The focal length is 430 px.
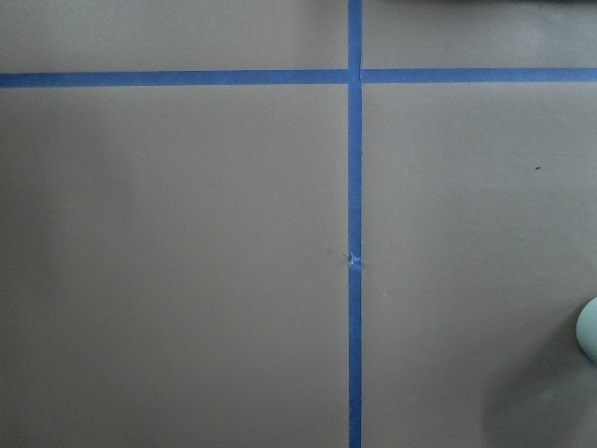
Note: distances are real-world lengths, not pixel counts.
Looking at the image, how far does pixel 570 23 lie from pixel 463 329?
238 mm

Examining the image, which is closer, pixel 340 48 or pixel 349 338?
pixel 340 48

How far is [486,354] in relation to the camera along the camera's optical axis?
33.7 cm

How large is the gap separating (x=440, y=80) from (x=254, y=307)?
0.216m

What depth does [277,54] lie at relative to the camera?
30.8cm

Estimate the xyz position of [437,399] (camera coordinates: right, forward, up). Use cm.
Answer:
(10.8, 34.1, -13.6)

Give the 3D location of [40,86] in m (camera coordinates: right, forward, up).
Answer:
(-0.183, 0.306, 0.099)

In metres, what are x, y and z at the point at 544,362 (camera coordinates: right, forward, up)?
(0.193, 0.340, -0.107)

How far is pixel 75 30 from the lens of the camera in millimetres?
303

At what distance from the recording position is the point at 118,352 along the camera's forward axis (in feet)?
1.078

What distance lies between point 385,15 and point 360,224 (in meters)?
0.150

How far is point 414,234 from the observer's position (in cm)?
32.5

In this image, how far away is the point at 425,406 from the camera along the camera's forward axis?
0.341m

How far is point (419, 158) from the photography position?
1.047 feet

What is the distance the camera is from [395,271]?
0.328 metres

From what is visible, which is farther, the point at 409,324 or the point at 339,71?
the point at 409,324

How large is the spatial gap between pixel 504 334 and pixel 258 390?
19.5 cm

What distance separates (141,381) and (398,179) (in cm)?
24.7

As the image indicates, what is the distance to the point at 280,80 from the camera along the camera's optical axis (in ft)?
1.018

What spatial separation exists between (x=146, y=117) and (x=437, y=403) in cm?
30.9

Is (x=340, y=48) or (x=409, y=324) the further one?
(x=409, y=324)
